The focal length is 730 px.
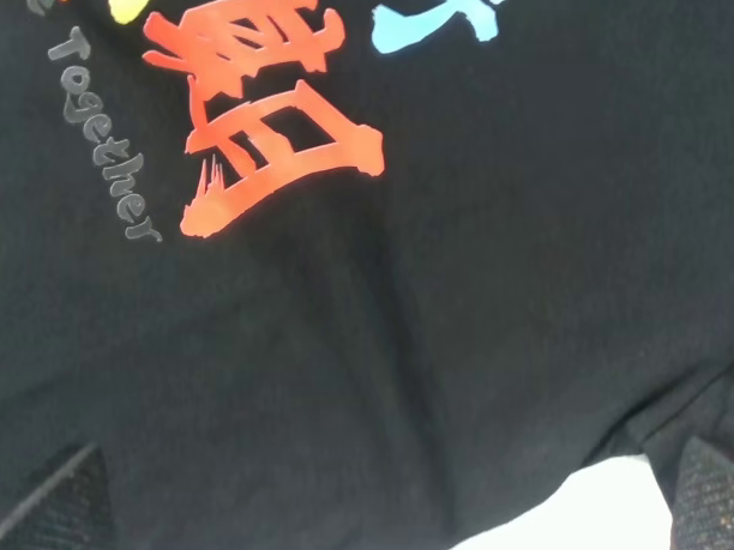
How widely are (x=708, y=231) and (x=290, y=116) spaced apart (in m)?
0.12

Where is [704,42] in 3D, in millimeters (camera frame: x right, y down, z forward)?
(88, -61, 192)

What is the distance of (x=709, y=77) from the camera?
0.19m

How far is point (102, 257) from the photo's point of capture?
229mm

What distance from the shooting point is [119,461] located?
235mm

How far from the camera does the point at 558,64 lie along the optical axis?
19.9 centimetres

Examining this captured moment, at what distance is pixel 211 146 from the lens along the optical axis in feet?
0.71

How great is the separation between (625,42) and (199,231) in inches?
5.18

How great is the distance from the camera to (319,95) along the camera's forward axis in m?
0.21

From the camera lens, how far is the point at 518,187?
20.5 centimetres

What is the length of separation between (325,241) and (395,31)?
0.205ft

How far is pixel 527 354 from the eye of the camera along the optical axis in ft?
0.68

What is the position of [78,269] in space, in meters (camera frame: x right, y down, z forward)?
(-0.090, -0.002, 0.231)

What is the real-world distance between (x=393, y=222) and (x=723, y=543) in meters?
0.12

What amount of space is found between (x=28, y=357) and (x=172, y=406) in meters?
0.05

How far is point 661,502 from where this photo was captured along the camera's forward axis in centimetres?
20.7

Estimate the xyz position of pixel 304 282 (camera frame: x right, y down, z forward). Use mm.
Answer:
(-19, 2, 218)
